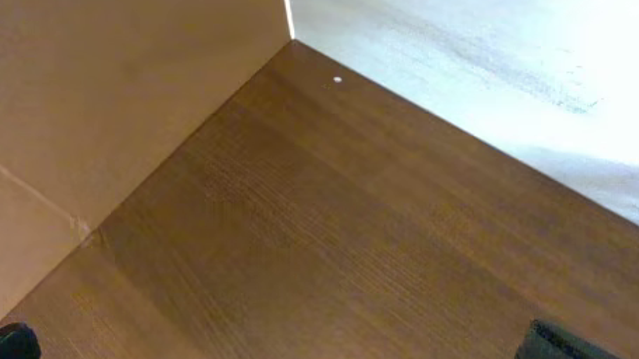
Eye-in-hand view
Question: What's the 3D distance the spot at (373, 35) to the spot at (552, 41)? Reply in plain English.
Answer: Straight line: 0.230 meters.

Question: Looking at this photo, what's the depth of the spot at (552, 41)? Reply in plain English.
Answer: About 0.438 meters.

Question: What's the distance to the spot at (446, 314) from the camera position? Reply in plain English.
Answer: It's roughly 0.507 meters from the lens.

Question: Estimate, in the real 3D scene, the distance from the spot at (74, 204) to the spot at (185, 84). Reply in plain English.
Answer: It comes to 0.205 meters.

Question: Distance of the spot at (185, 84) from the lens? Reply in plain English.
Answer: The depth is 0.595 meters.

